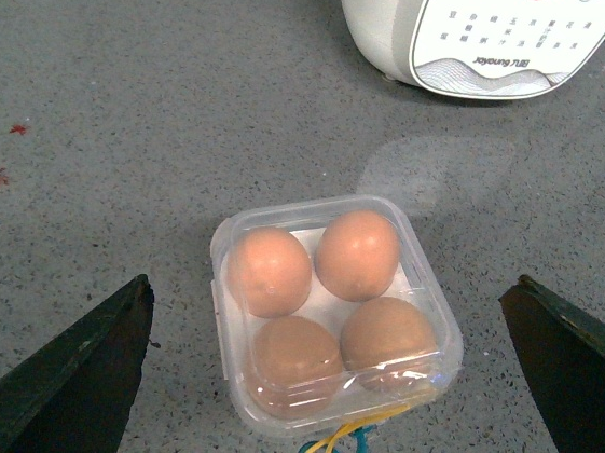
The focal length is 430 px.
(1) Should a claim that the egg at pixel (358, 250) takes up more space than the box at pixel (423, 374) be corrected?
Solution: yes
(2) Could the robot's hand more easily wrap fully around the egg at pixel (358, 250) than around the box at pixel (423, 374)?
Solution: yes
